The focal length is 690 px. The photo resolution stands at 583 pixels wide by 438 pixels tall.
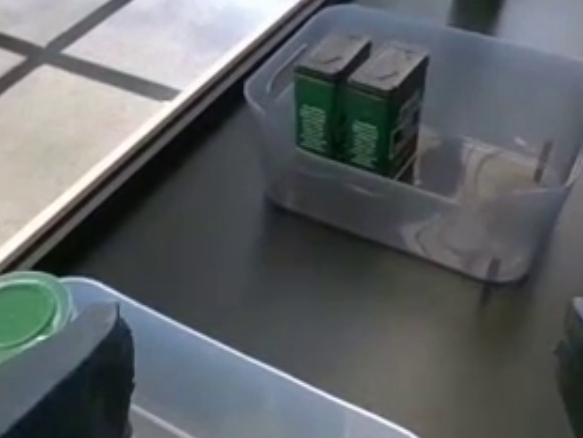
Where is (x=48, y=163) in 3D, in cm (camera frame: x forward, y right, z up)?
(181.3, -64.4, 14.7)

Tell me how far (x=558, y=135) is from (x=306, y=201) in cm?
17.6

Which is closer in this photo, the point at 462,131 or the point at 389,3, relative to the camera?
the point at 462,131

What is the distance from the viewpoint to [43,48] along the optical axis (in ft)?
7.339

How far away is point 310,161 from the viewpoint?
1.389ft

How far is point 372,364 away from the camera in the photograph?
1.259 ft

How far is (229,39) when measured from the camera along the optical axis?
2.244m

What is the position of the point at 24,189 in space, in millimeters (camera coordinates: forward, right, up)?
(1736, -677, 76)

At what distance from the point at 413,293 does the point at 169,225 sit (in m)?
0.166

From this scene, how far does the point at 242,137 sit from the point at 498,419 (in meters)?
0.279

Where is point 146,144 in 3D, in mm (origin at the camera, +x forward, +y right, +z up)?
(498, -105, 54)

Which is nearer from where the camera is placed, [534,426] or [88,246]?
[534,426]

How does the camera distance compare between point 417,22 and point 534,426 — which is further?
point 417,22

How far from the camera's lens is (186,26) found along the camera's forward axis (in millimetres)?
2320

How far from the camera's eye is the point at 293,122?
46.3 cm

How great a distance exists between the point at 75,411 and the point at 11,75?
7.412 feet

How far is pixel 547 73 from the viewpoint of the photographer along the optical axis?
450 millimetres

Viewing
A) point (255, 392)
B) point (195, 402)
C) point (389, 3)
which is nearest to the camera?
point (255, 392)

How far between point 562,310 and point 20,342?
0.302m

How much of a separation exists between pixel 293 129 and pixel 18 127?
166.5 centimetres

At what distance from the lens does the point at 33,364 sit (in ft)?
0.265

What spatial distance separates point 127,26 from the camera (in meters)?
2.329

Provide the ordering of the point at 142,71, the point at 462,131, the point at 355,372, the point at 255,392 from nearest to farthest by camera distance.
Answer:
the point at 255,392 → the point at 355,372 → the point at 462,131 → the point at 142,71
